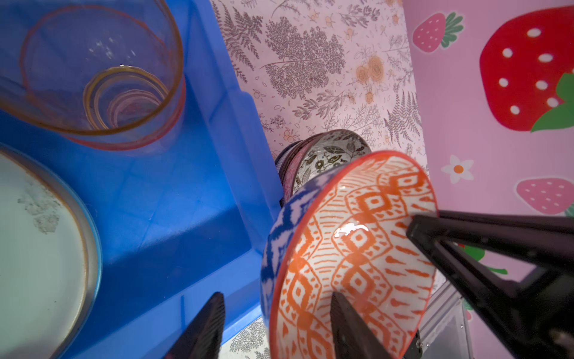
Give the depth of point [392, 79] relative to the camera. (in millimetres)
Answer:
approx. 396 mm
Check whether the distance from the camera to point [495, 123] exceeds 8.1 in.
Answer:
yes
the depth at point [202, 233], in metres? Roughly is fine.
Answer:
approx. 0.24 m
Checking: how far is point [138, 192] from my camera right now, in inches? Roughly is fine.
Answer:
approx. 8 in
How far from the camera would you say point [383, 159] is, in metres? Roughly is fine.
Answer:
approx. 0.09 m
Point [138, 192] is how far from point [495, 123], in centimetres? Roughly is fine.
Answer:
approx. 61 cm
